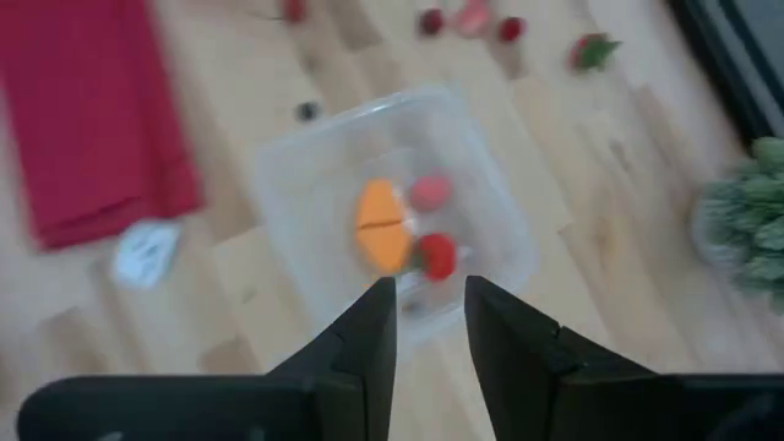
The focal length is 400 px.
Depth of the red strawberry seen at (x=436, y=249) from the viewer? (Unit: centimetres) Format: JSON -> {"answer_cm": 32.5}
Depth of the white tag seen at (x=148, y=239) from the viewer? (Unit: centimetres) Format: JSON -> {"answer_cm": 31.0}
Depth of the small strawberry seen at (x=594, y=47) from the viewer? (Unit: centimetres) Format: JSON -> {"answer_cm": 38.3}
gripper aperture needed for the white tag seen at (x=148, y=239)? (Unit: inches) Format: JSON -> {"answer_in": 1.6}
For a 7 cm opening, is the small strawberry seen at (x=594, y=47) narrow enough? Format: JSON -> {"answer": true}
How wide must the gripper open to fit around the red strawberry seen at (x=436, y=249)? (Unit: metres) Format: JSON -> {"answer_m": 0.031}
